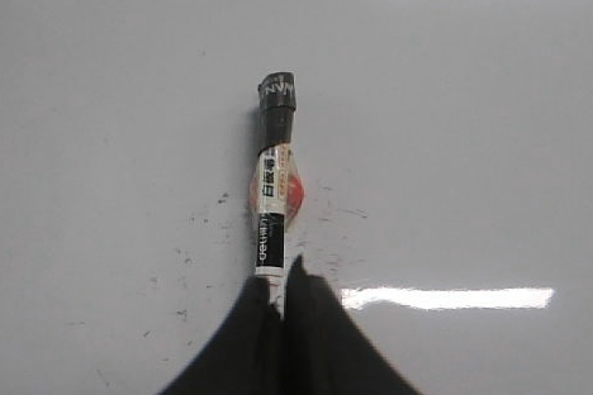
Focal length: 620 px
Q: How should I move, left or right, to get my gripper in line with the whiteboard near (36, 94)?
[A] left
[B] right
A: [A]
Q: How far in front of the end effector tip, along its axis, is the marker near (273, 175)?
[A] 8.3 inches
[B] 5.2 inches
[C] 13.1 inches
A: [A]
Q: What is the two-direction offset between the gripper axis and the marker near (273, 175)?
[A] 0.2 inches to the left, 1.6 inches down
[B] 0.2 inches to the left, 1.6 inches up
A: [A]
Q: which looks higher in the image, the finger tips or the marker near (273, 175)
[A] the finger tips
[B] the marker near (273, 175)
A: [B]
